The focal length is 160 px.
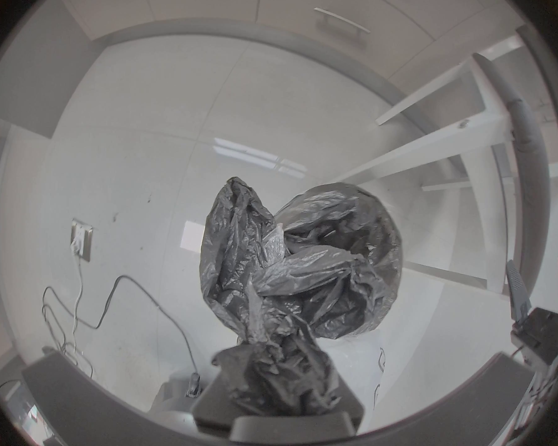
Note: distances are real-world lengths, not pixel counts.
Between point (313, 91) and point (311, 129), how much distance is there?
0.152m

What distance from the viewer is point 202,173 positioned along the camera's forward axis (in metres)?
0.384

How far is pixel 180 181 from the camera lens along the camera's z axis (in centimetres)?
37.4

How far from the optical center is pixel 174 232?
375mm

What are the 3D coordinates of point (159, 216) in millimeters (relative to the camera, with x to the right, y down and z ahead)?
(-318, -19, 365)

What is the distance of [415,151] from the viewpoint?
0.496 feet

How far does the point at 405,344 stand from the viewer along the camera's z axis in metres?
0.598

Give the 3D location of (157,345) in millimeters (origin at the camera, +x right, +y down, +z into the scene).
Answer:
(-402, 406, 363)

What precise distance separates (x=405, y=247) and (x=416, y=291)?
0.865 ft

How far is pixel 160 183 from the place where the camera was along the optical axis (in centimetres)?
36.2

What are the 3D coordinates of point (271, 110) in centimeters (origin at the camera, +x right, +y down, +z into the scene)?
(-1.9, -32.8, 41.0)

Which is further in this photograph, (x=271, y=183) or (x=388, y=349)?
(x=388, y=349)

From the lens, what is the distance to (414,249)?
0.540m

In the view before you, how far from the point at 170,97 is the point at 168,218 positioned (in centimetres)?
37.1

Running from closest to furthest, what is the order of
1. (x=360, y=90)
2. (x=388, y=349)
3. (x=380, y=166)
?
(x=380, y=166) → (x=360, y=90) → (x=388, y=349)

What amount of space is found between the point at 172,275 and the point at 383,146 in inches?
31.08

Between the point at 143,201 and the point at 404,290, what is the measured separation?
38.85 inches

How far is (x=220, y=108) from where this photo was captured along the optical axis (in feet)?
1.257

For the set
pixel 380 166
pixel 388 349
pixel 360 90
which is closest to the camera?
pixel 380 166

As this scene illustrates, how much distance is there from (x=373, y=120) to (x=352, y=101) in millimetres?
102

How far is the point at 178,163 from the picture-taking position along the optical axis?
1.214 ft

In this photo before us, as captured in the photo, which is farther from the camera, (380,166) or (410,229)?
(410,229)
